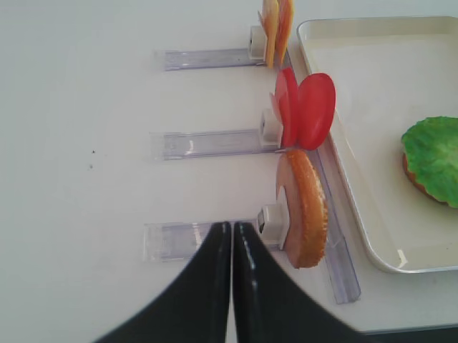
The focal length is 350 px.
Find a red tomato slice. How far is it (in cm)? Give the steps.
Position in the image: (317, 91)
Endpoints: (316, 148), (317, 74)
Apparent size = sqrt((317 - 316)^2 + (148 - 74)^2) = 74 px
Physical size: about 7.4 cm
Depth = focal length * physical size / apparent size = 350 * 7.4 / 74 = 35.0 cm
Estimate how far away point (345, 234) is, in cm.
33.5
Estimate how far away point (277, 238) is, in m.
0.309
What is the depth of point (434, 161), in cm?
36.1
